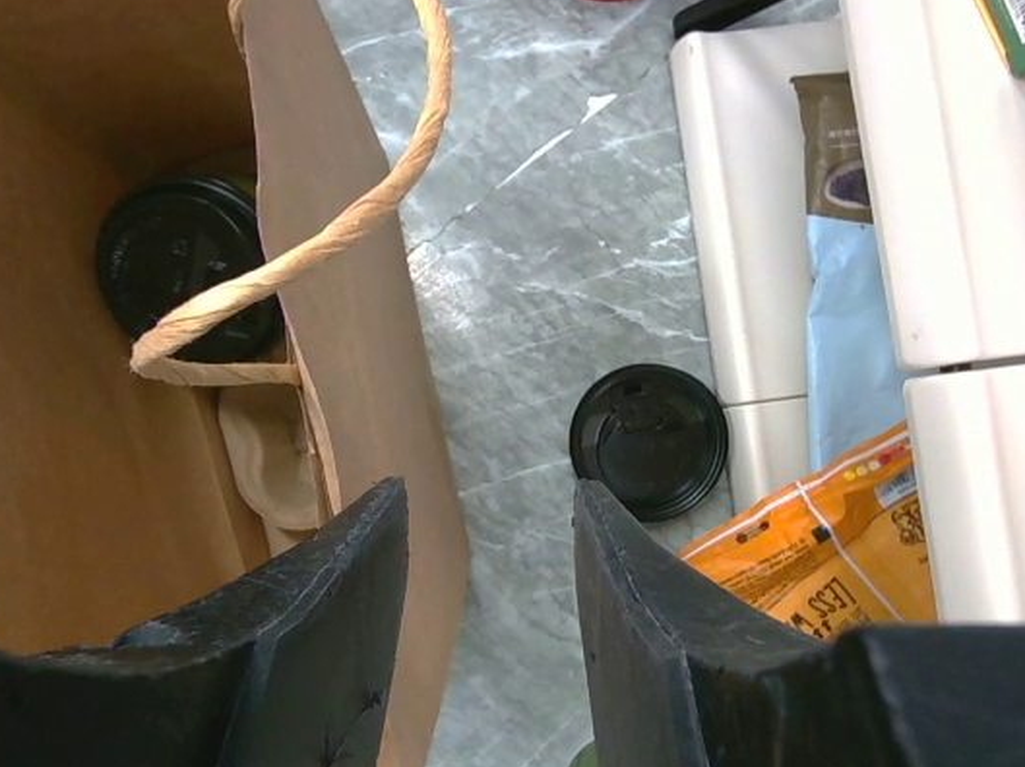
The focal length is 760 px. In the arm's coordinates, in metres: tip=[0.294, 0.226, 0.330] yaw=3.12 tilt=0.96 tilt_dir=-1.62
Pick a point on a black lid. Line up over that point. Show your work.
Black lid: at (650, 432)
Where the gripper would land: (489, 472)
Error right in the picture: about 0.095 m
Error up in the picture: about 0.024 m
Picture right, in the arm's axes = (cos(yaw), sin(yaw)) = (cos(3.12), sin(3.12)) = (-1.000, 0.022)
Picture up, in the arm's axes = (-sin(yaw), cos(yaw)) = (-0.022, -1.000)
Move = error right * picture right + error up * picture up = 0.095 * (-1.000, 0.022) + 0.024 * (-0.022, -1.000) = (-0.096, -0.022) m
New position = tip + move = (0.294, 0.226) + (-0.096, -0.022) = (0.198, 0.204) m
Distance to move = sqrt((-0.096)^2 + (-0.022)^2) = 0.098 m
Lined up before the move (within 0.02 m)? 0.098 >= 0.02, so no
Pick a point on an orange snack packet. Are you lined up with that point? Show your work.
Orange snack packet: at (826, 556)
Where the gripper would land: (489, 472)
Error right in the picture: about 0.184 m
Error up in the picture: about -0.045 m
Picture right, in the arm's axes = (cos(yaw), sin(yaw)) = (cos(3.12), sin(3.12)) = (-1.000, 0.022)
Picture up, in the arm's axes = (-sin(yaw), cos(yaw)) = (-0.022, -1.000)
Move = error right * picture right + error up * picture up = 0.184 * (-1.000, 0.022) + (-0.045) * (-0.022, -1.000) = (-0.183, 0.049) m
New position = tip + move = (0.294, 0.226) + (-0.183, 0.049) = (0.111, 0.275) m
Distance to move = sqrt((-0.183)^2 + 0.049^2) = 0.189 m
Lined up (within 0.02 m)? 0.189 >= 0.02, so no
